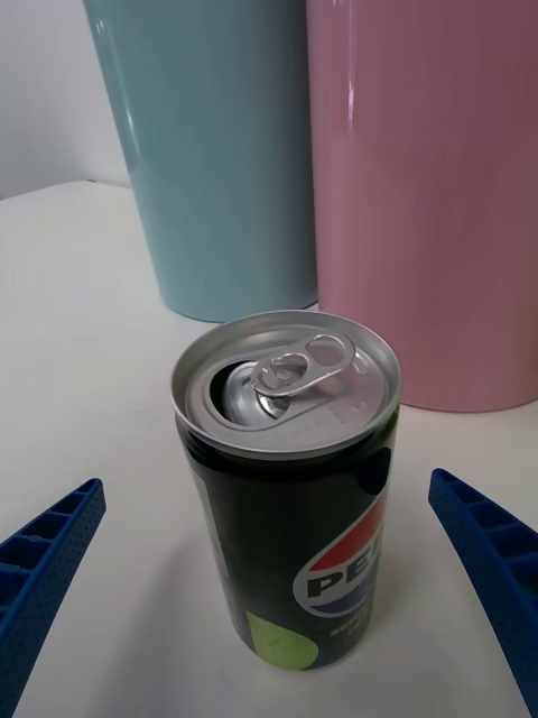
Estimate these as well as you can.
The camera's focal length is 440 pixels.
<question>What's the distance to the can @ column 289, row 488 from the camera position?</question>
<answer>about 8.5 centimetres</answer>
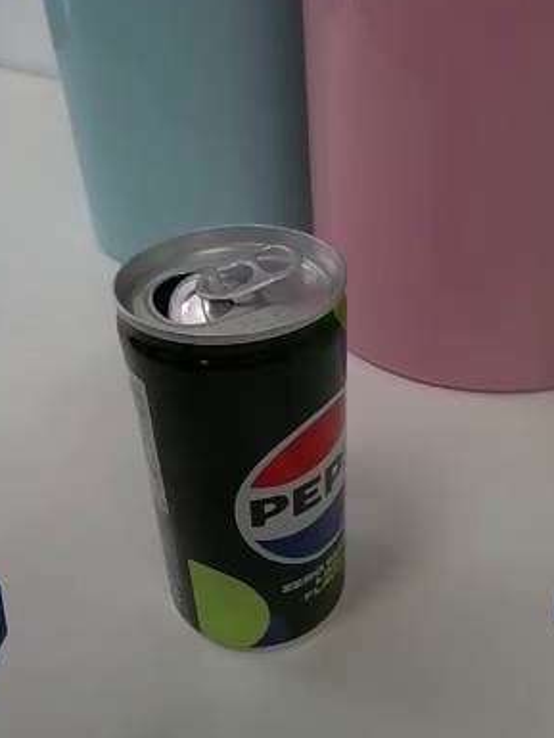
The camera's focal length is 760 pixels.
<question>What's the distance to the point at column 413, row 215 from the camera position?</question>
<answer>about 26.4 centimetres</answer>
